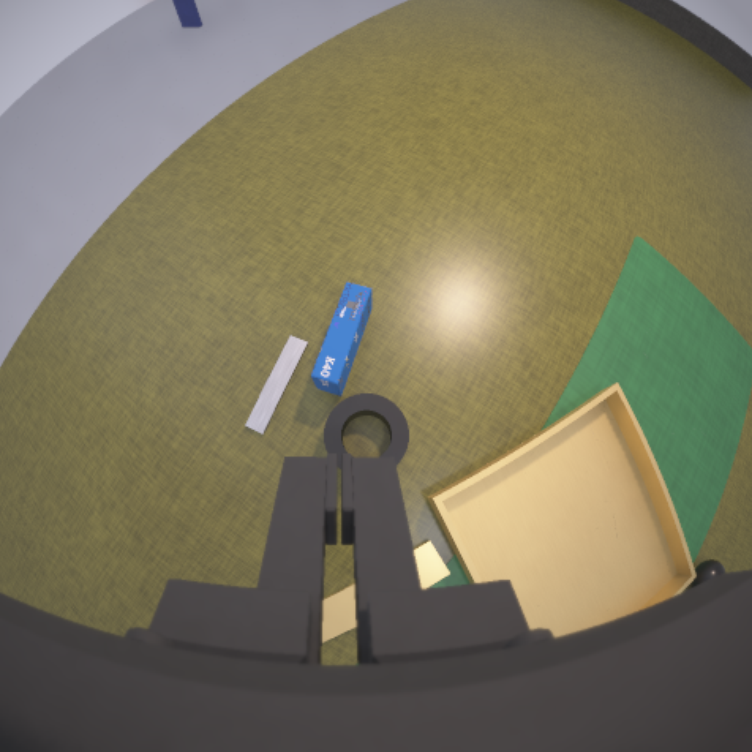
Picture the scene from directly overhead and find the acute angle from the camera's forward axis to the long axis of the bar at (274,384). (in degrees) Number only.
20

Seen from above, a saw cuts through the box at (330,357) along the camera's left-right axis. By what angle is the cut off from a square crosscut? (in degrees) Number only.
14

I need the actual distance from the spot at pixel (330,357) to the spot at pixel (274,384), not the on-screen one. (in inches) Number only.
2

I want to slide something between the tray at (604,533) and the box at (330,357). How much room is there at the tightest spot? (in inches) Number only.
4

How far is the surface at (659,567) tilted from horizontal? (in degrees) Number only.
0

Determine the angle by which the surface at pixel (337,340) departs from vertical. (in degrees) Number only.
90

